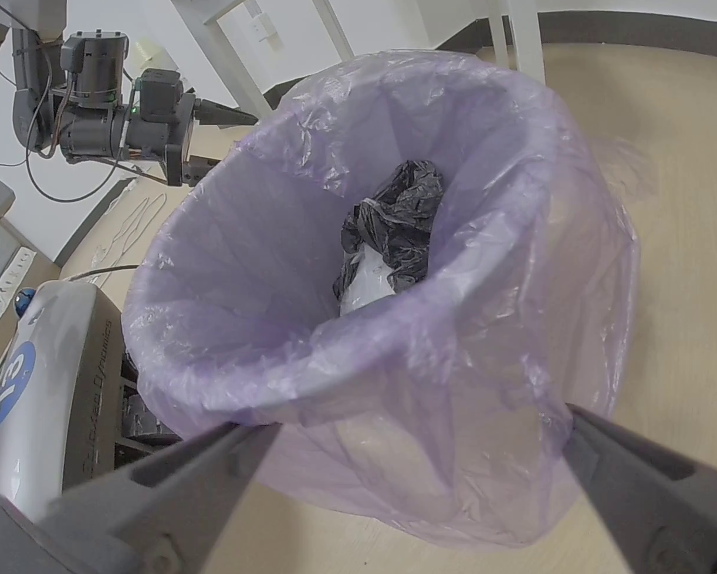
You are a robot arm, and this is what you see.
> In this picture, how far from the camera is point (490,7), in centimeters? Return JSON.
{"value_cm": 39.9}
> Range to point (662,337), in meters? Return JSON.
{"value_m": 0.201}
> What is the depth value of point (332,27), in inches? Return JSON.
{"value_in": 20.4}
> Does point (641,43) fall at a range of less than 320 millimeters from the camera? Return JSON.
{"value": false}
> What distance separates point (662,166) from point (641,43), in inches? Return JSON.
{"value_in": 22.1}
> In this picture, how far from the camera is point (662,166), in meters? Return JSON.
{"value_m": 0.274}
